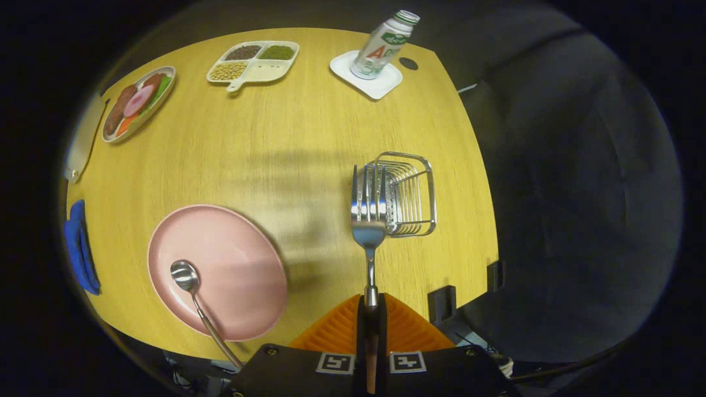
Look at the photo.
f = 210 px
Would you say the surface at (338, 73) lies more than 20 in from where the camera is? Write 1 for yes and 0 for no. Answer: 0
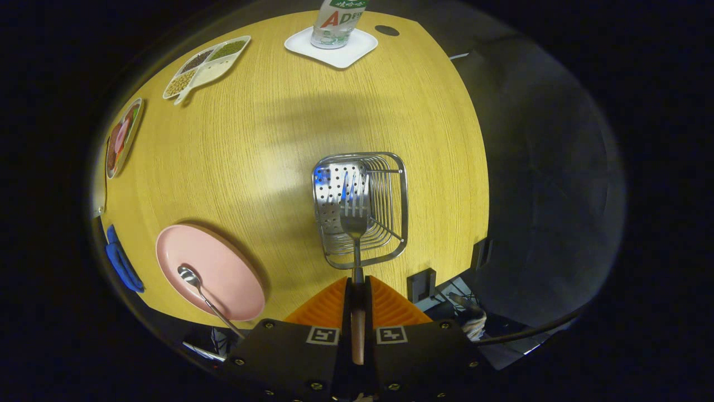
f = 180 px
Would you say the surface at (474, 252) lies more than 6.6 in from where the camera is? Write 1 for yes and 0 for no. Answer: 1
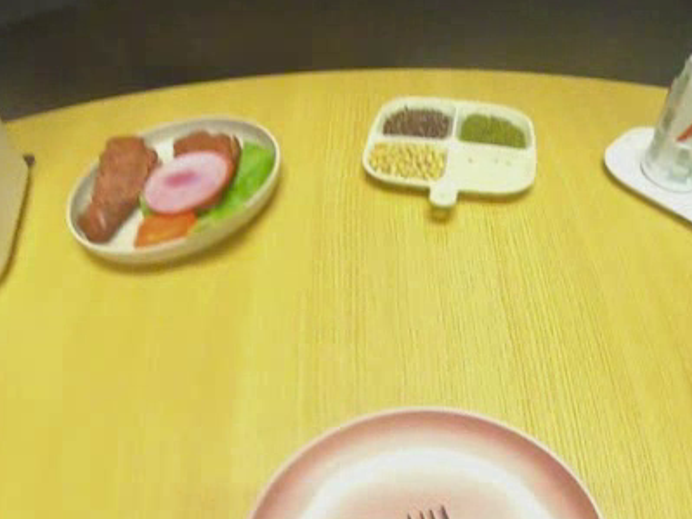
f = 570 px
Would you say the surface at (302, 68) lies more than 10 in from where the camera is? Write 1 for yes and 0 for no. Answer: 1
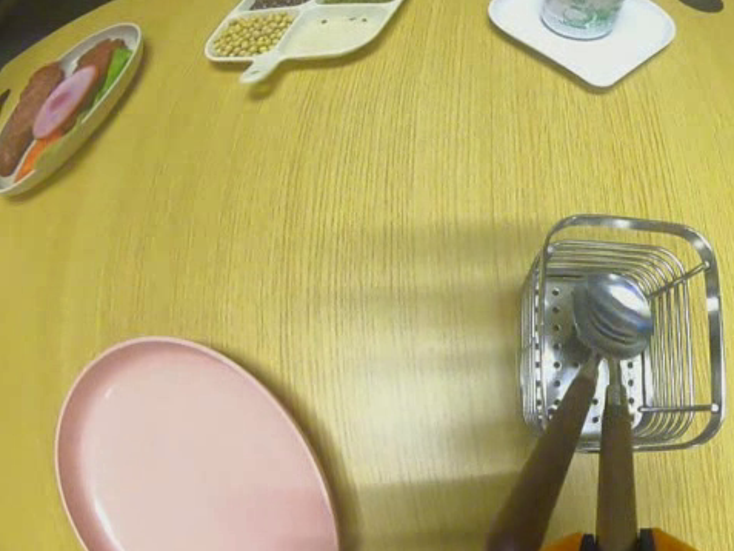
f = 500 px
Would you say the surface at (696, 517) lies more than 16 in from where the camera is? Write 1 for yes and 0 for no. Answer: 0
